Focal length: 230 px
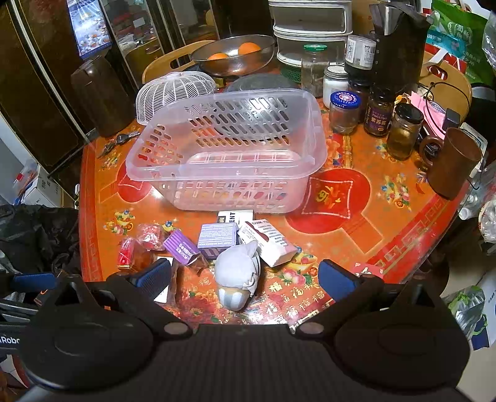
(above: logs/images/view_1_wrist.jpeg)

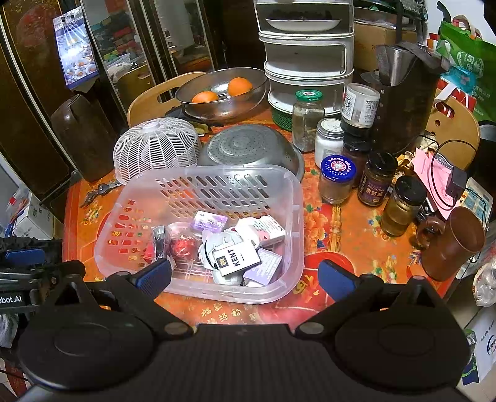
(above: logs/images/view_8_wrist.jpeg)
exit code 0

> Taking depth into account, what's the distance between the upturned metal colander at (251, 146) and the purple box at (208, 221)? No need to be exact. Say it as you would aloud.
one hundred eighty-one millimetres
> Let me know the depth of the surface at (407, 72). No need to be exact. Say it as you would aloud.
two hundred seventy-one millimetres
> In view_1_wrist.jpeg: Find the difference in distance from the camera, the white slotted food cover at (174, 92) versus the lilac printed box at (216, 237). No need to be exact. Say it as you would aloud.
one hundred forty-three millimetres
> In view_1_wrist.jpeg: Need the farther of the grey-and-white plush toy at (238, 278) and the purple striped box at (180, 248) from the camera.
the purple striped box
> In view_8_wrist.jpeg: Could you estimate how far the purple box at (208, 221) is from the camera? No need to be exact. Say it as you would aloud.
three hundred ninety-five millimetres
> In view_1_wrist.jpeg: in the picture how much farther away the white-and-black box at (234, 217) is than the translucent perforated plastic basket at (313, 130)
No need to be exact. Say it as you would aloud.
seventy-six millimetres
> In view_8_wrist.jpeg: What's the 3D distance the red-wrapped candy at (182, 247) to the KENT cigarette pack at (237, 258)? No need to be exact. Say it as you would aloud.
one hundred six millimetres
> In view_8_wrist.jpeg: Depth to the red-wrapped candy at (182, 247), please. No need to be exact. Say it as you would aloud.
three hundred sixty-four millimetres
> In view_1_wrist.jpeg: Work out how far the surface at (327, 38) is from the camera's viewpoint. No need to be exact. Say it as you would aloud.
four hundred fifty-six millimetres
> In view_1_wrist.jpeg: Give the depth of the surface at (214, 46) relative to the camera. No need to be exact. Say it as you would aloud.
seven hundred forty-three millimetres
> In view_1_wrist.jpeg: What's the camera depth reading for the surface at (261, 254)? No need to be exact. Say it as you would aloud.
two hundred ninety-one millimetres
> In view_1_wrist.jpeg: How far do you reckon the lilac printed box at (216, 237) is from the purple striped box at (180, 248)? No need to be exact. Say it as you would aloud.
fifty-four millimetres
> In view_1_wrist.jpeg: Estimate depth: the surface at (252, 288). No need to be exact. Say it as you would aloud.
two hundred sixty-two millimetres
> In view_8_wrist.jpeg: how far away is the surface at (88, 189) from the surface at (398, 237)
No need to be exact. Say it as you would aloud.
eight hundred twenty-six millimetres
